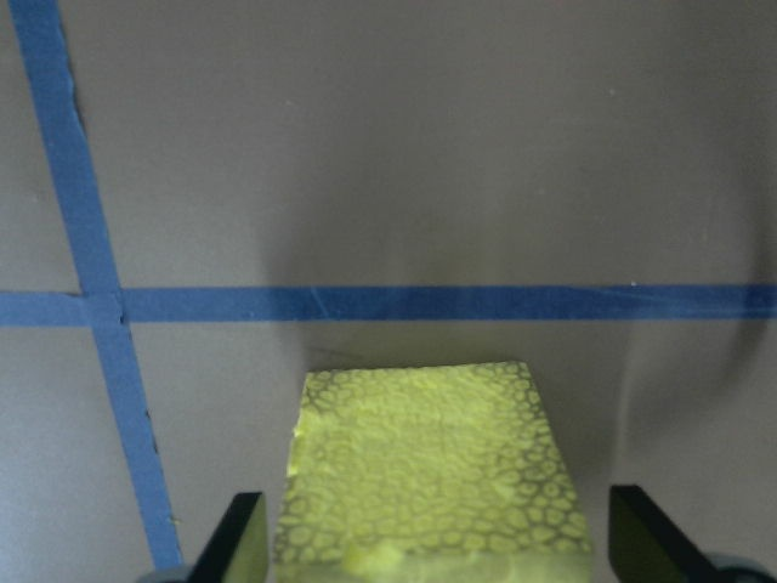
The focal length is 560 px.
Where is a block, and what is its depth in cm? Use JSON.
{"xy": [431, 474], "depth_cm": 11.8}
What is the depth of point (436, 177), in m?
0.131
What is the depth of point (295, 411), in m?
0.160
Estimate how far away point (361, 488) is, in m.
0.116
